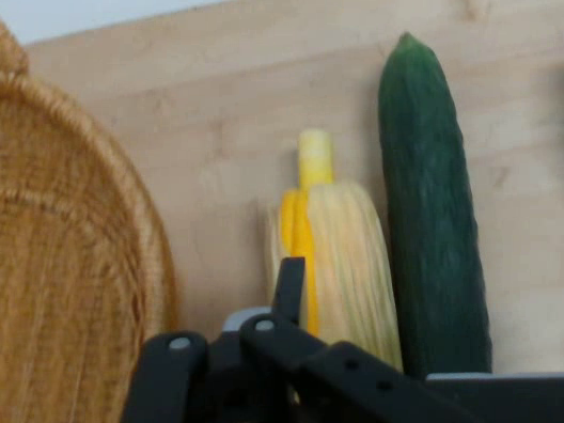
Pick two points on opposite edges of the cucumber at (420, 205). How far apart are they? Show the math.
Physical span ≈ 3.6 cm
Opposite edges: (387, 209), (471, 199)
Apparent span = √((471 − 387)² + (209 − 199)²) = 85 px
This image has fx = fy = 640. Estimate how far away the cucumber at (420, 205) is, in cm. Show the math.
Depth = focal length × physical span / apparent span = 640 × 3.6 / 85 = 27.1 cm
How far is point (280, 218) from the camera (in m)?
0.271
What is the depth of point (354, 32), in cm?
35.0
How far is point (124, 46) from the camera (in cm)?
36.6
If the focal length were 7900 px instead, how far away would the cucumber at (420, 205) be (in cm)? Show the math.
Depth = focal length × physical span / apparent span = 7900 × 3.6 / 85 = 334.6 cm
